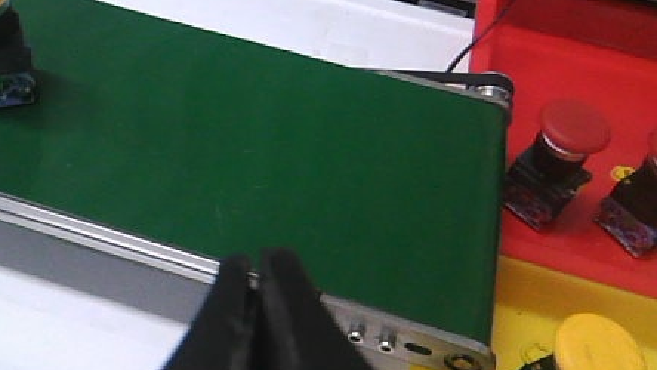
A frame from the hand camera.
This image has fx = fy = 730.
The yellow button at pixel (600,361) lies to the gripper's right.
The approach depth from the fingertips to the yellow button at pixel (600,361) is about 5.9 inches.
